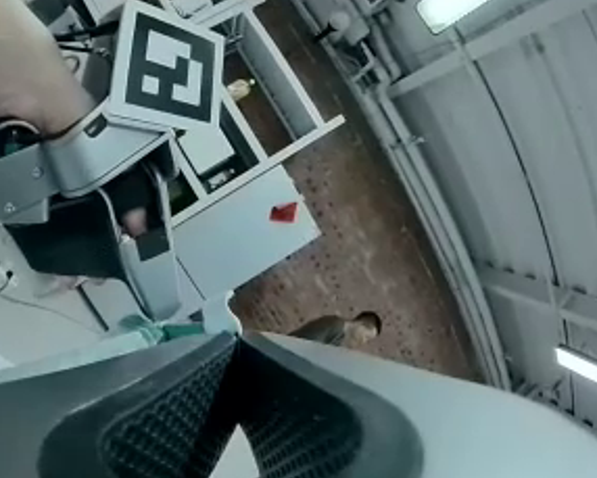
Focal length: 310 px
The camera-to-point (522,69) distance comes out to 1.5 m.
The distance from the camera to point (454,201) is 2.9 m.
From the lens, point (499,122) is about 1.9 m away.
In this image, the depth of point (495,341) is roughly 2.9 m.
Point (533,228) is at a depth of 2.2 m.
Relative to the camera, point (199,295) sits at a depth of 1.9 m.
